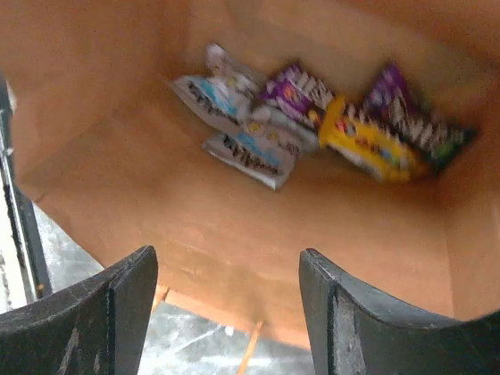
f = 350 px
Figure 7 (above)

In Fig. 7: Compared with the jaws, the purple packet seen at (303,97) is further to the right in the image.
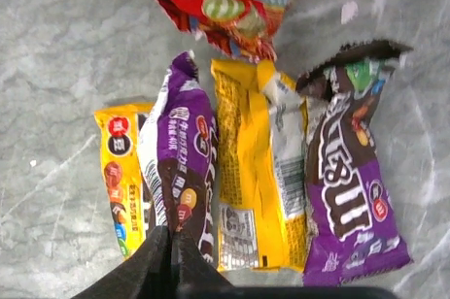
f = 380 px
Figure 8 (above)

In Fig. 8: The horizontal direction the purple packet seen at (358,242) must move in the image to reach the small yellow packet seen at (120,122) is left.
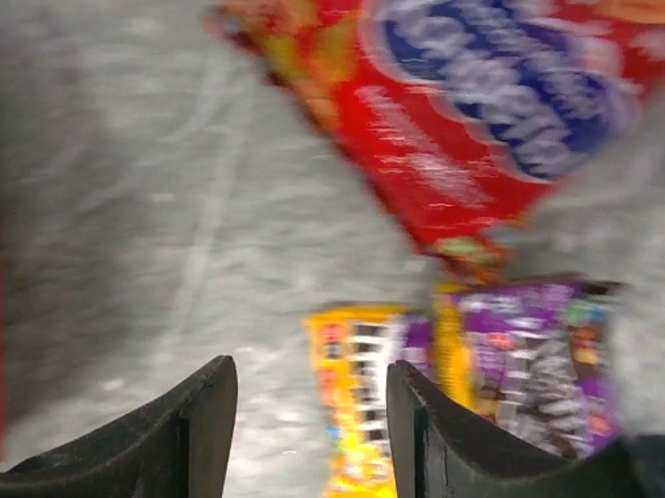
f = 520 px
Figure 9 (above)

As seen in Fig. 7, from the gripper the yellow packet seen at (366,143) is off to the right.
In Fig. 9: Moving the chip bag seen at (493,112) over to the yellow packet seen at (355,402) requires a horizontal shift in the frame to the left.
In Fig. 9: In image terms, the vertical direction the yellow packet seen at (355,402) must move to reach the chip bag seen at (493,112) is up.
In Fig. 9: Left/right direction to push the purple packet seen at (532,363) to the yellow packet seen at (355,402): left.
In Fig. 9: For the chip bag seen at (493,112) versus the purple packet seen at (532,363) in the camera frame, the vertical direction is up.
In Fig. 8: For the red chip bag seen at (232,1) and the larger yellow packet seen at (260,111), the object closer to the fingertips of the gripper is the larger yellow packet.
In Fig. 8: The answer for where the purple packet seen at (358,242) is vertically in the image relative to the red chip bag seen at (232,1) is down.
